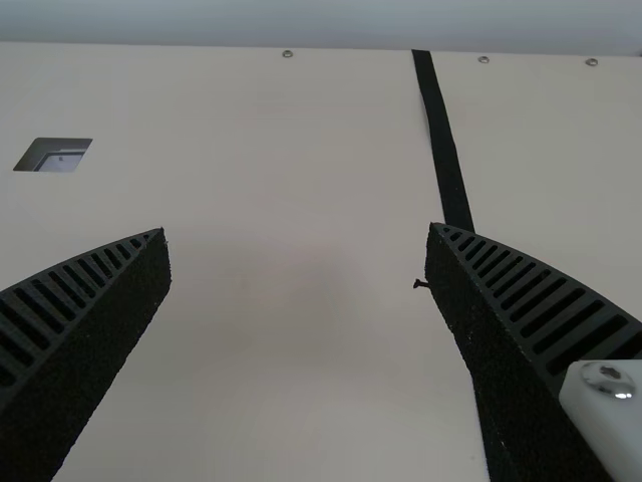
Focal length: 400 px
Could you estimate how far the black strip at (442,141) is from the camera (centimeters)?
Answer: The camera is 40.6 cm from the black strip at (442,141).
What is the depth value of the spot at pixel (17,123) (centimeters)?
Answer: It's about 42.8 cm away.
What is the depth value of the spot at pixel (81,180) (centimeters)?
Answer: The camera is 37.4 cm from the spot at pixel (81,180).
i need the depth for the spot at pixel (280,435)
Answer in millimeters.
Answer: Approximately 241 mm.
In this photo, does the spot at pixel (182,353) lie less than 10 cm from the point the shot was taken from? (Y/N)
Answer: N
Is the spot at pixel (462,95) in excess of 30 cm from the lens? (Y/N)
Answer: Y
